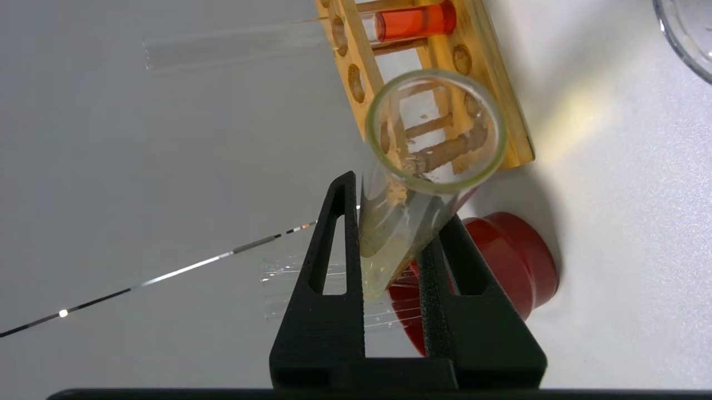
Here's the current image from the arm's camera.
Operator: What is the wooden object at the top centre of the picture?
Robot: It is a wooden test tube rack with round holes.
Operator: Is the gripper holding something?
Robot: Yes, it is holding a clear tube-shaped vessel.
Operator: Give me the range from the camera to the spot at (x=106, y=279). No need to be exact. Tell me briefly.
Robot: Around 35 centimeters.
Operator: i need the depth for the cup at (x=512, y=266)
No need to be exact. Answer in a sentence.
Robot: It's about 22 centimeters away.
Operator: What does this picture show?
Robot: A black gripper holds a clear glass tube above a pale surface, with a wooden rack and a red container nearby.
